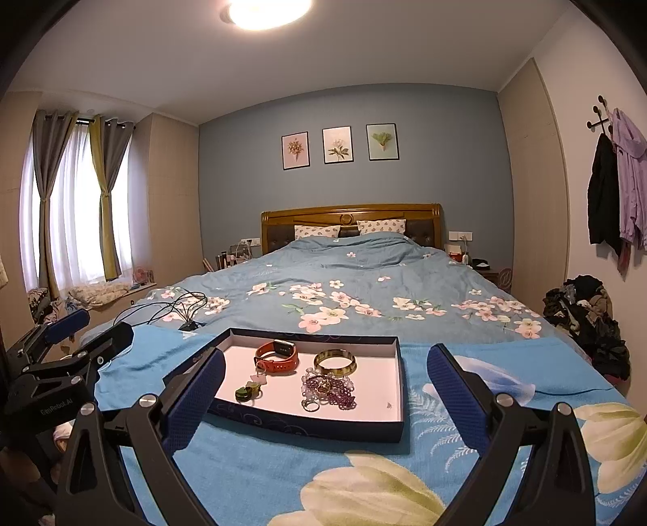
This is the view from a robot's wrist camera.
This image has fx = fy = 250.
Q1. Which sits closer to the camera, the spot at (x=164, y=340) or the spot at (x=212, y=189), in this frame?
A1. spot at (x=164, y=340)

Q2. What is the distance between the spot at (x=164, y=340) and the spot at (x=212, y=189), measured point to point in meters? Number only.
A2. 2.79

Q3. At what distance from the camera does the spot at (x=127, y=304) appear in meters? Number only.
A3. 1.80

